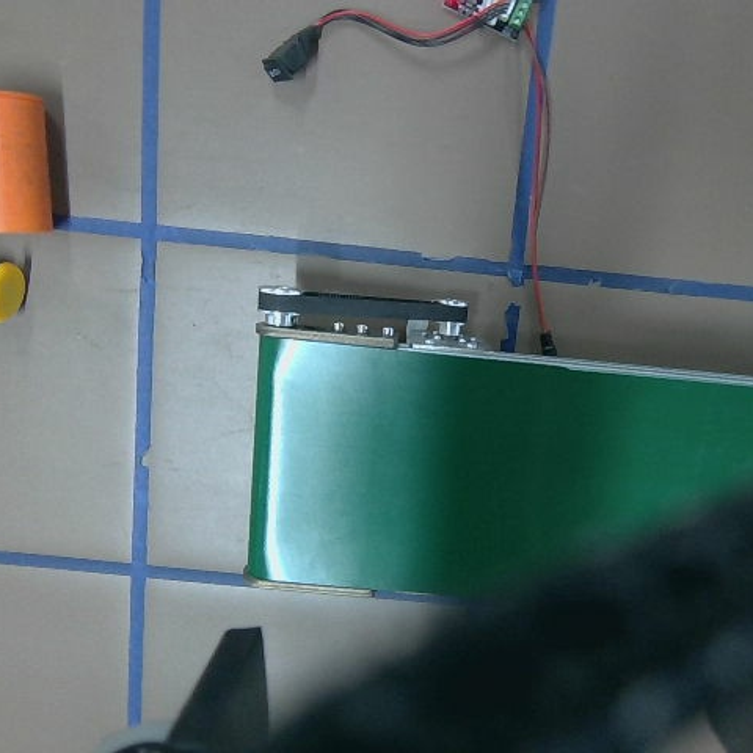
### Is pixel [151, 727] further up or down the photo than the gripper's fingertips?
down

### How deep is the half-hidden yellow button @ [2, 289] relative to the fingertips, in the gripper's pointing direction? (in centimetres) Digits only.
30.7

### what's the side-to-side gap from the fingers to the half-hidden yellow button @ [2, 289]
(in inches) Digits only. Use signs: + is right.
-11.0

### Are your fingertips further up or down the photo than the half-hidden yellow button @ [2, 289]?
down

